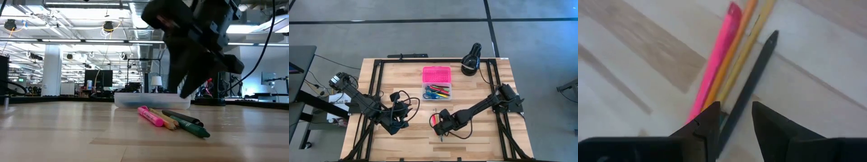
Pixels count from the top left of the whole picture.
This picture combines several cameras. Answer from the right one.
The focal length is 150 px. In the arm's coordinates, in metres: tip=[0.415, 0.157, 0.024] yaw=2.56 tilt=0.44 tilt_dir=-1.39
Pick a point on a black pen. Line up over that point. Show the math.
Black pen: at (754, 76)
Where the gripper would land: (744, 99)
Offset right in the picture ≈ 0.009 m
Offset up in the picture ≈ 0.023 m
Picture right, in the arm's axes = (cos(yaw), sin(yaw)) = (cos(2.56), sin(2.56)) = (-0.836, 0.549)
Picture up, in the arm's axes = (-sin(yaw), cos(yaw)) = (-0.549, -0.836)
Move = offset right · picture right + offset up · picture up = 0.009 · (-0.836, 0.549) + 0.023 · (-0.549, -0.836) = (-0.020, -0.014) m
Goal = tip + move = (0.415, 0.157) + (-0.020, -0.014) = (0.395, 0.143) m
Length of the move = √((-0.020)² + (-0.014)²) = 0.024 m
Lined up to begin with (within 0.02 m)? 0.024 ≥ 0.02, so no
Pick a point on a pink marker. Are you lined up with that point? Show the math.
Pink marker: at (715, 67)
Where the gripper would land: (744, 99)
Offset right in the picture ≈ -0.029 m
Offset up in the picture ≈ 0.031 m
Picture right, in the arm's axes = (cos(yaw), sin(yaw)) = (cos(2.56), sin(2.56)) = (-0.836, 0.549)
Picture up, in the arm's axes = (-sin(yaw), cos(yaw)) = (-0.549, -0.836)
Move = offset right · picture right + offset up · picture up = -0.029 · (-0.836, 0.549) + 0.031 · (-0.549, -0.836) = (0.007, -0.042) m
Goal = tip + move = (0.415, 0.157) + (0.007, -0.042) = (0.422, 0.115) m
Length of the move = √(0.007² + (-0.042)²) = 0.043 m
Lined up (within 0.02 m)? 0.043 ≥ 0.02, so no
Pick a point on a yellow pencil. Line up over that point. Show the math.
Yellow pencil: at (752, 38)
Where the gripper would land: (744, 99)
Offset right in the picture ≈ 0.006 m
Offset up in the picture ≈ 0.059 m
Picture right, in the arm's axes = (cos(yaw), sin(yaw)) = (cos(2.56), sin(2.56)) = (-0.836, 0.549)
Picture up, in the arm's axes = (-sin(yaw), cos(yaw)) = (-0.549, -0.836)
Move = offset right · picture right + offset up · picture up = 0.006 · (-0.836, 0.549) + 0.059 · (-0.549, -0.836) = (-0.037, -0.046) m
Goal = tip + move = (0.415, 0.157) + (-0.037, -0.046) = (0.378, 0.111) m
Length of the move = √((-0.037)² + (-0.046)²) = 0.059 m
Lined up to begin with (within 0.02 m)? 0.059 ≥ 0.02, so no
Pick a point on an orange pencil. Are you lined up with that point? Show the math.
Orange pencil: at (736, 45)
Where the gripper would land: (744, 99)
Offset right in the picture ≈ -0.009 m
Offset up in the picture ≈ 0.053 m
Picture right, in the arm's axes = (cos(yaw), sin(yaw)) = (cos(2.56), sin(2.56)) = (-0.836, 0.549)
Picture up, in the arm's axes = (-sin(yaw), cos(yaw)) = (-0.549, -0.836)
Move = offset right · picture right + offset up · picture up = -0.009 · (-0.836, 0.549) + 0.053 · (-0.549, -0.836) = (-0.022, -0.049) m
Goal = tip + move = (0.415, 0.157) + (-0.022, -0.049) = (0.393, 0.108) m
Length of the move = √((-0.022)² + (-0.049)²) = 0.054 m
Lined up (within 0.02 m)? 0.054 ≥ 0.02, so no
